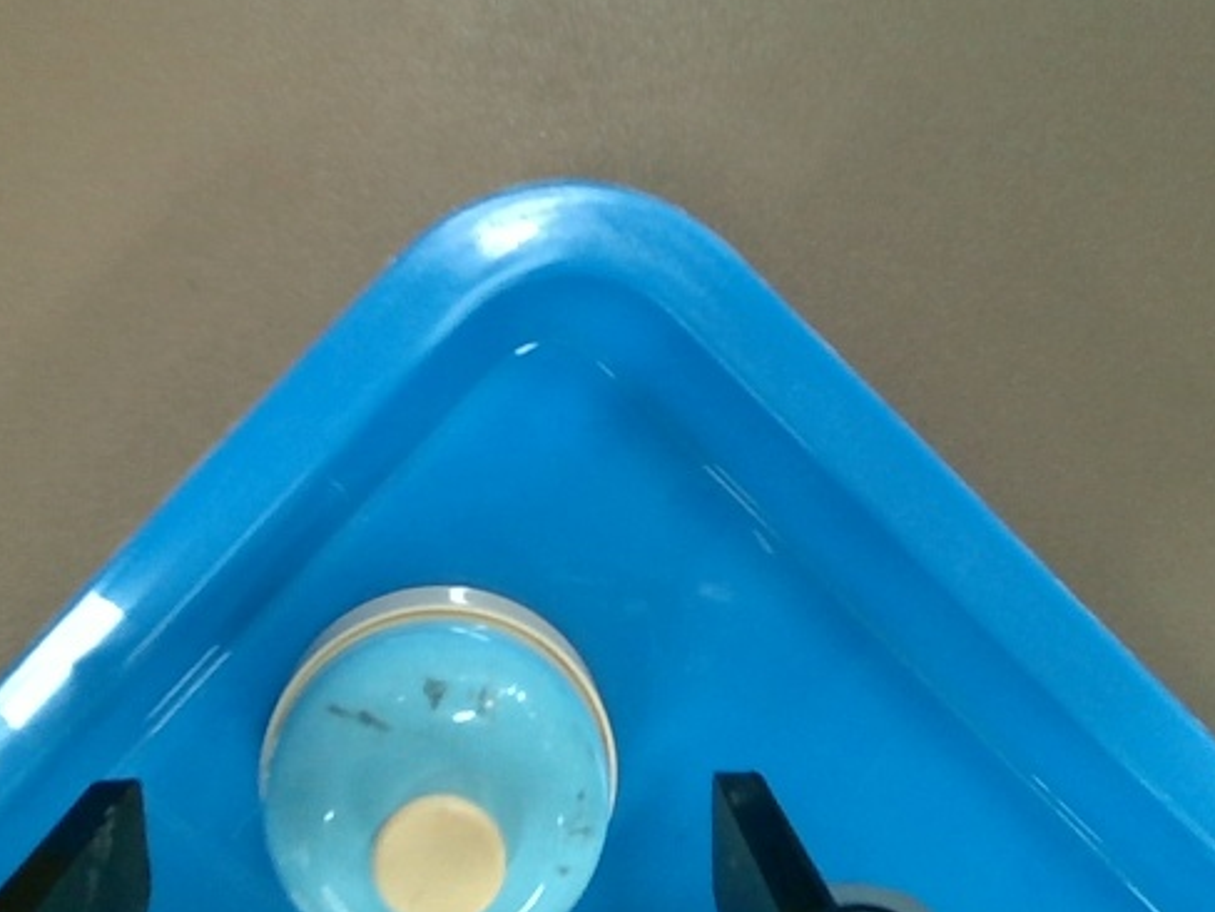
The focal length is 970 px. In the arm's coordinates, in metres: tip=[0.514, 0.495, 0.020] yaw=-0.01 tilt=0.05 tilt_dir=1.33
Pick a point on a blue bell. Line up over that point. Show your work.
Blue bell: pixel (439, 781)
Going straight down, the gripper lands at: (429, 793)
Gap right in the image ≈ 0.002 m
Gap up in the image ≈ 0.008 m
Image right, in the arm's axes = (cos(yaw), sin(yaw)) = (cos(-0.01), sin(-0.01)) = (1.000, -0.010)
Image up, in the arm's axes = (-sin(yaw), cos(yaw)) = (0.010, 1.000)
Move = gap right * image right + gap up * image up = 0.002 * (1.000, -0.010) + 0.008 * (0.010, 1.000) = (0.002, 0.008) m
Goal = tip + move = (0.514, 0.495) + (0.002, 0.008) = (0.516, 0.503) m
Length of the move = sqrt(0.002^2 + 0.008^2) = 0.008 m
Lined up to begin with (within 0.02 m)? 0.008 < 0.02, so yes
